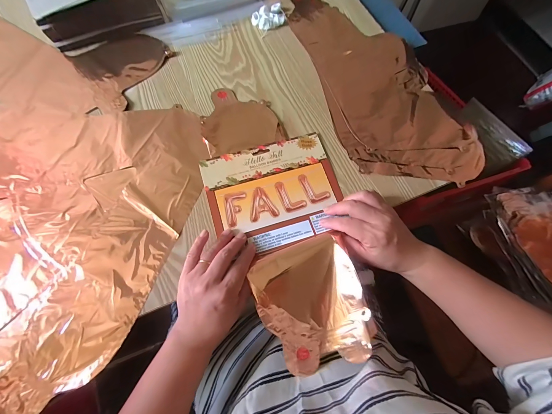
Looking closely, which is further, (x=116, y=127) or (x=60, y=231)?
(x=116, y=127)

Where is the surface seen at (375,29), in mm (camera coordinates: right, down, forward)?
(201, -358, 492)

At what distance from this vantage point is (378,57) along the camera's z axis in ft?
1.525

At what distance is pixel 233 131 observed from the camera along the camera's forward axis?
0.400 meters

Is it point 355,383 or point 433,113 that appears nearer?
point 355,383

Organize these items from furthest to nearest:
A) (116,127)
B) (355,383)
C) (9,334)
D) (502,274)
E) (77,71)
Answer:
(502,274) → (77,71) → (116,127) → (9,334) → (355,383)

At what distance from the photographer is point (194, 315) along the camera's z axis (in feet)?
0.898

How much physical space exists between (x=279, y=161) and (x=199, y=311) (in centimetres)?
23.4

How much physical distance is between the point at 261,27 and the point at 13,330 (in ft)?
2.011

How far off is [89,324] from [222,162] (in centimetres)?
27.0

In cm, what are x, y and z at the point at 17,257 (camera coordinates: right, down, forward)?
(-34.4, 6.7, 32.5)

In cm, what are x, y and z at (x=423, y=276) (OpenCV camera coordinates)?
(18.6, 8.7, 30.9)

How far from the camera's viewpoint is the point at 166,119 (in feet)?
1.333

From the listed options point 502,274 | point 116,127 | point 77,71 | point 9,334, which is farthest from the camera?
point 502,274

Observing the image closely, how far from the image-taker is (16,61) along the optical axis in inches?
17.65

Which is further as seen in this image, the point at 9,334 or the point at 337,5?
the point at 337,5

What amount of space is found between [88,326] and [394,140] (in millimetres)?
505

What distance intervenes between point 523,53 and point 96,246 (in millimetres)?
2932

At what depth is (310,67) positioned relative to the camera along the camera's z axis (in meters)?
0.457

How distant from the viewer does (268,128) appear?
15.72 inches

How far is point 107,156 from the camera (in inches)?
14.92

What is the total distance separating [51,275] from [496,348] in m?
0.558

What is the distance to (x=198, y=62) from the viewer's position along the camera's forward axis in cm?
45.5
